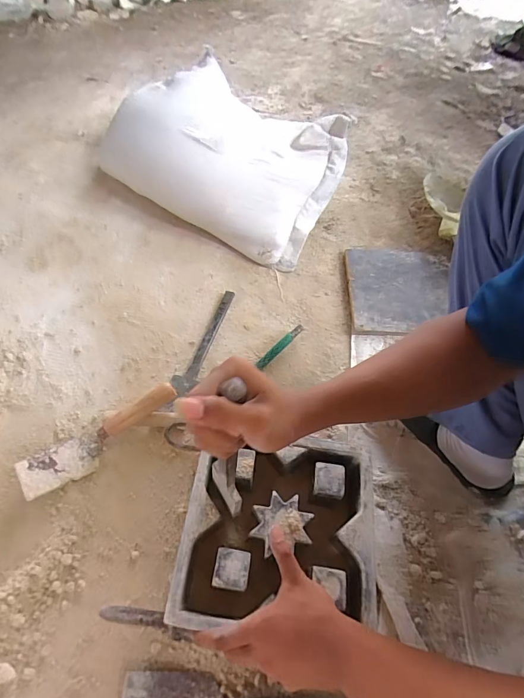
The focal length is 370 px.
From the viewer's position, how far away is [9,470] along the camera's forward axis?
0.613 meters

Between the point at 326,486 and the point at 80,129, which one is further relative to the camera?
the point at 80,129

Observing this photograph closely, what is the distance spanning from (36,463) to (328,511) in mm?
462

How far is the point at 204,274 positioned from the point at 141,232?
21.3cm

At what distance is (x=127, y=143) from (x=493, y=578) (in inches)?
45.02

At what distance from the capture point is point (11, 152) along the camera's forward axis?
1.108 meters

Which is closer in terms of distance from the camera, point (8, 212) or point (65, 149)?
point (8, 212)

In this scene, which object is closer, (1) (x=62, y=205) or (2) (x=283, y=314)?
(2) (x=283, y=314)

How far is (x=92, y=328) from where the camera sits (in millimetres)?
770

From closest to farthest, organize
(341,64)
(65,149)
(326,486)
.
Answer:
(326,486)
(65,149)
(341,64)

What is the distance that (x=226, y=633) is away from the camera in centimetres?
37.8

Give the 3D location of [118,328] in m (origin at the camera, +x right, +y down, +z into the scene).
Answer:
(-0.299, -0.043, 0.771)

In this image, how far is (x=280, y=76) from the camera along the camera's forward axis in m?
1.563

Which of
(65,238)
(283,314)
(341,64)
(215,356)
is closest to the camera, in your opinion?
(215,356)

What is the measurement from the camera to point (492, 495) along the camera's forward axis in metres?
0.600

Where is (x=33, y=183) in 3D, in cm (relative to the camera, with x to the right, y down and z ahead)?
(-64.1, -46.5, 103.8)

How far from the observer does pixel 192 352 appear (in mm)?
737

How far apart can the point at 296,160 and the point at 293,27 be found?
5.766ft

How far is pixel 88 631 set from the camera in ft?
1.629

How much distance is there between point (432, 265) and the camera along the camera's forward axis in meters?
0.885

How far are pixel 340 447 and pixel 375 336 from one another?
33.4cm

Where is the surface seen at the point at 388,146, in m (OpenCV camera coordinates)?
(0.424, -0.682, 1.243)

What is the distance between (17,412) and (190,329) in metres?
0.346
